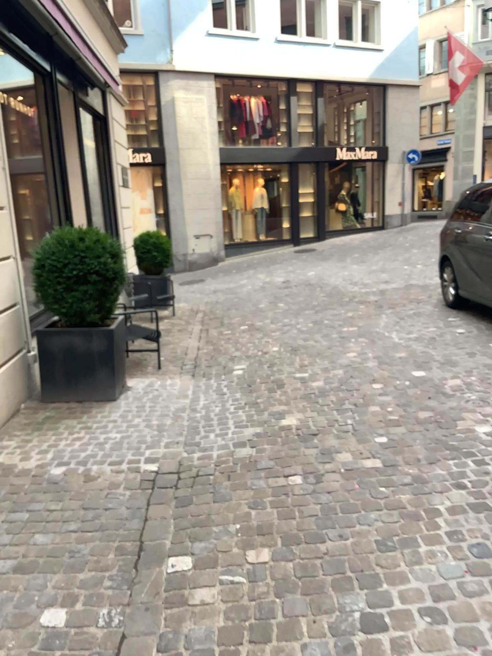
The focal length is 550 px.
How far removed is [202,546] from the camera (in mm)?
2375

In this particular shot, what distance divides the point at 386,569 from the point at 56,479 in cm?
185

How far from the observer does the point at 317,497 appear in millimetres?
2666

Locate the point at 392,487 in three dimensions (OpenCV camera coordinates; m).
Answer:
(0.72, 0.81, 2.69)

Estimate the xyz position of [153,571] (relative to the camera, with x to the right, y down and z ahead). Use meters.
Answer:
(-0.37, 1.02, 2.23)

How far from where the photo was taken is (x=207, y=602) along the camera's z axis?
2043 mm

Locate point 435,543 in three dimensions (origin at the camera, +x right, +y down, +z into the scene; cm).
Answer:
(78, 90, 223)

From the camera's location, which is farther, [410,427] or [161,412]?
[161,412]

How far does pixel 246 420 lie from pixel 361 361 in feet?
4.92

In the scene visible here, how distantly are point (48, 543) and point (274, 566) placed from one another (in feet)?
3.35

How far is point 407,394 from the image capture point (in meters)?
3.94

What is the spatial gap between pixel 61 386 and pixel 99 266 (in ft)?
3.36

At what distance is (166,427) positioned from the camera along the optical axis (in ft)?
12.4

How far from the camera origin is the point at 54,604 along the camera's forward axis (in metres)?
2.07

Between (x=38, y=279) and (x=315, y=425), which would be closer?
(x=315, y=425)

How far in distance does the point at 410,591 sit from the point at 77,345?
313 cm

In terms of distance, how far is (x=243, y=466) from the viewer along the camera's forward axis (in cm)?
309

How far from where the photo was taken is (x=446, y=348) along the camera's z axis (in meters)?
4.91

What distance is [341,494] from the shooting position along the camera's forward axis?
267 cm

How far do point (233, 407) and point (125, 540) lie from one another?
1.74 meters
